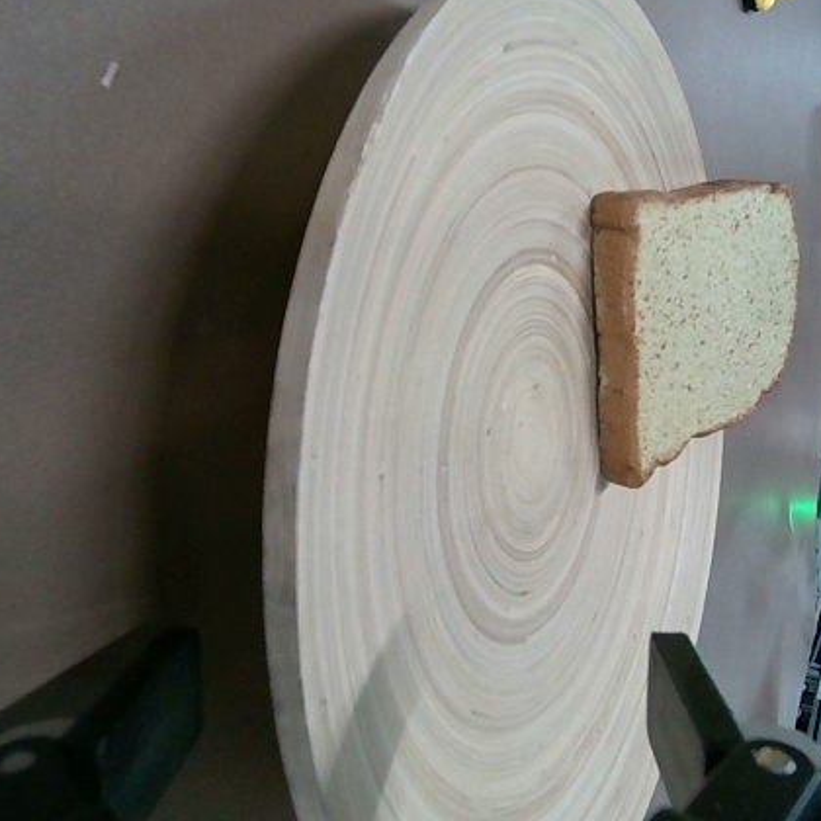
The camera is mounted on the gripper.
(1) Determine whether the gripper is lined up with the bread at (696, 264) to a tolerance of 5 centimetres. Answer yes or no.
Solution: No.
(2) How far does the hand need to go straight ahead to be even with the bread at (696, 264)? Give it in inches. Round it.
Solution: Roughly 6 inches.
